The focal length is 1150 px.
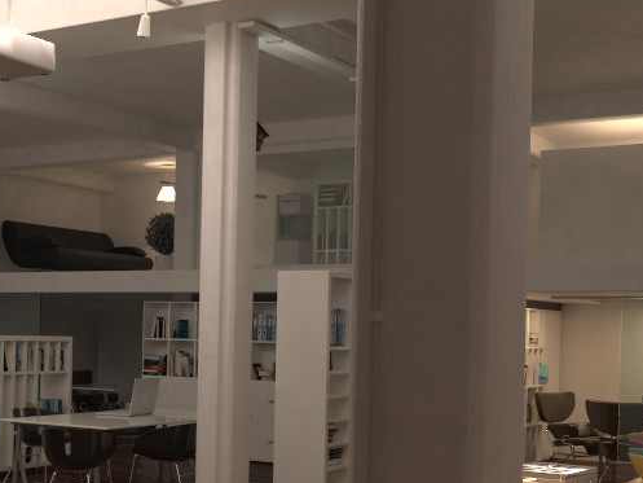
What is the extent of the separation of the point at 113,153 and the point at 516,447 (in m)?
17.1

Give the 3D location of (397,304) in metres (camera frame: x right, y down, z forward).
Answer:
(0.21, 0.18, 3.30)

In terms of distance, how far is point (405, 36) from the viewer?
3357 millimetres

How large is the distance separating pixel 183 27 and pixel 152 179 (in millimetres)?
13068

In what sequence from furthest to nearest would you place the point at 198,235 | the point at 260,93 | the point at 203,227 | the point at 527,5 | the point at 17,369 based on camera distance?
1. the point at 198,235
2. the point at 260,93
3. the point at 17,369
4. the point at 203,227
5. the point at 527,5

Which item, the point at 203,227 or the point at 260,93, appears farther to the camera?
the point at 260,93

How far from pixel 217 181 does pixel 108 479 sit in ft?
18.6

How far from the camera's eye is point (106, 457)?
457 inches

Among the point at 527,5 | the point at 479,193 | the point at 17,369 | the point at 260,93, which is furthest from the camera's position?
the point at 260,93

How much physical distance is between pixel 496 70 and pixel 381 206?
1.58 feet

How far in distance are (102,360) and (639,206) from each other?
1261 cm

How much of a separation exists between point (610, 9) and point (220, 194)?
438 cm

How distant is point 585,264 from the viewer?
49.4 ft

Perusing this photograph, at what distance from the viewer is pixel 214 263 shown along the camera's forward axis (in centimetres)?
1107

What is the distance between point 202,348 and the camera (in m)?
11.1

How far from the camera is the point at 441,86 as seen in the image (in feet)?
10.8

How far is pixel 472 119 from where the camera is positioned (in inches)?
128

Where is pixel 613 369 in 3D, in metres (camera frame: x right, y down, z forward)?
(4.81, 2.14, 19.59)

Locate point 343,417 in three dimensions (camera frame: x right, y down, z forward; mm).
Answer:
(246, 1953, 12740)

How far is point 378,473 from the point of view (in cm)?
328

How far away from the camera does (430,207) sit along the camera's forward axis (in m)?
3.28

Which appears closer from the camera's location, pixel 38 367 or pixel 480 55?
pixel 480 55
